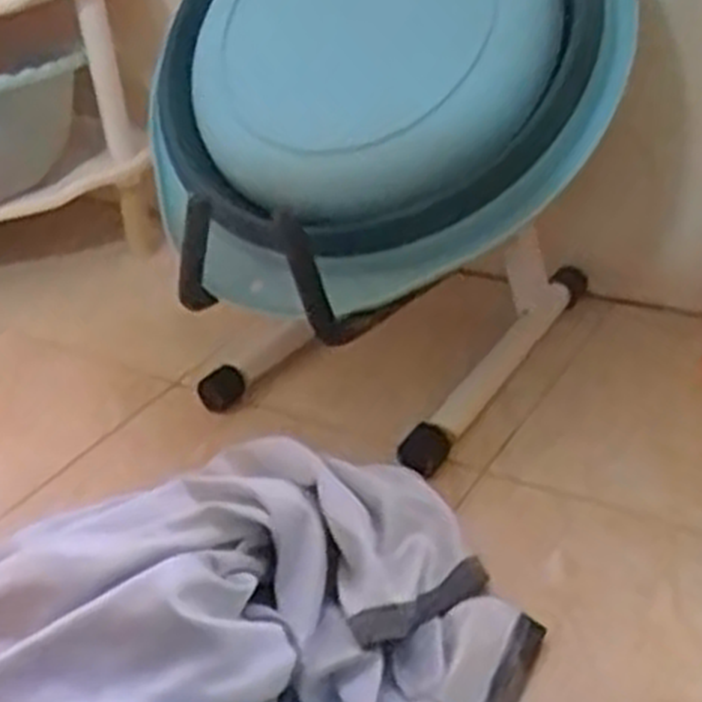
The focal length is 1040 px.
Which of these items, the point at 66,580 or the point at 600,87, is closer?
the point at 66,580

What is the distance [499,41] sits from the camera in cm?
74.4

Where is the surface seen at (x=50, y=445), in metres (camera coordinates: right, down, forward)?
(-0.249, 0.078, 0.858)

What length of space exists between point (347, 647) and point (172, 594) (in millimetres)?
104

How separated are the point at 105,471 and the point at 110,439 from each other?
42mm

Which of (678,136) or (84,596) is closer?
(84,596)

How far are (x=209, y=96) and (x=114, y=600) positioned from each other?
0.425 m

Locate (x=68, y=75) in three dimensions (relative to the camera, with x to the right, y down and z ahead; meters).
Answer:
(-0.294, -0.286, 1.070)

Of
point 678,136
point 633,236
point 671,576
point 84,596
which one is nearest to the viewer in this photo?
point 84,596

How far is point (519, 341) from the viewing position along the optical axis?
0.897m

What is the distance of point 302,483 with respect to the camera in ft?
2.100

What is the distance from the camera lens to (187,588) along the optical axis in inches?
21.45

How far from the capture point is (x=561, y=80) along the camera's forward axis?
28.15 inches

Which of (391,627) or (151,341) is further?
(151,341)

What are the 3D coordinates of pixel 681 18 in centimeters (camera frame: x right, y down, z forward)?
(24.7, -24.8, 77.4)

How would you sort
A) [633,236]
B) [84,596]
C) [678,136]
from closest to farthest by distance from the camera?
[84,596], [678,136], [633,236]

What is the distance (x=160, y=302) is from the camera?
1.032m

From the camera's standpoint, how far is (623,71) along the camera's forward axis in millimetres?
689

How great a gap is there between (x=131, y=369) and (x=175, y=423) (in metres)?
0.091

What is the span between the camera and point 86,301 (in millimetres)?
1072

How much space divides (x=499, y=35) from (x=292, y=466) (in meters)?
0.344

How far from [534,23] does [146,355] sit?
1.488 feet

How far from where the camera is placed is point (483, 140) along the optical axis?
0.767 m
